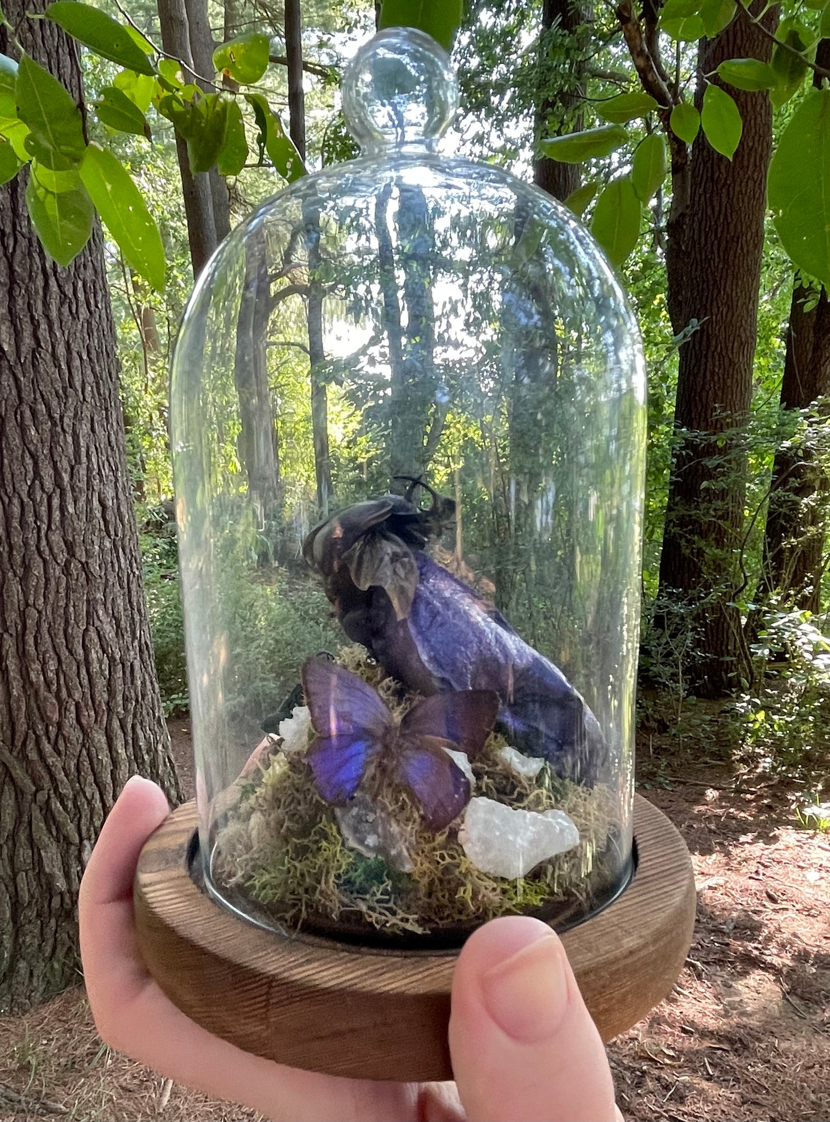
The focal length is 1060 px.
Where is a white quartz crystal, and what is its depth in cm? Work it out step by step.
Position in the image: (513, 837)
Edges: (459, 836), (578, 838)
Size in pixels = sqrt((578 - 459)^2 + (838 - 836)^2) = 119 px
True size: about 2.3 cm
Distance from the camera = focal length * true size / size in pixels = 1060 * 2.3 / 119 = 20.5 cm
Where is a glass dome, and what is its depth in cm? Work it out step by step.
Position in the image: (413, 540)
Edges: (400, 28), (413, 944)
Size in pixels = sqrt((413 - 400)^2 + (944 - 28)^2) = 916 px
True size: about 21.6 cm
Distance from the camera = focal length * true size / size in pixels = 1060 * 21.6 / 916 = 25.0 cm
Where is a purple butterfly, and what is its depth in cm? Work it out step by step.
Position in the image: (390, 742)
Edges: (312, 717), (474, 755)
Size in pixels = sqrt((474 - 312)^2 + (755 - 717)^2) = 166 px
True size: about 3.4 cm
Distance from the camera = focal length * true size / size in pixels = 1060 * 3.4 / 166 = 21.7 cm
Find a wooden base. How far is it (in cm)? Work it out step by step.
Position in the image: (389, 984)
Edges: (156, 975), (690, 944)
Size in pixels = sqrt((690 - 156)^2 + (975 - 944)^2) = 535 px
True size: about 9.5 cm
Distance from the camera = focal length * true size / size in pixels = 1060 * 9.5 / 535 = 18.8 cm
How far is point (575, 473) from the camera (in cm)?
25.9
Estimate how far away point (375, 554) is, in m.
0.239
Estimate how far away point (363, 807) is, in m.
0.210
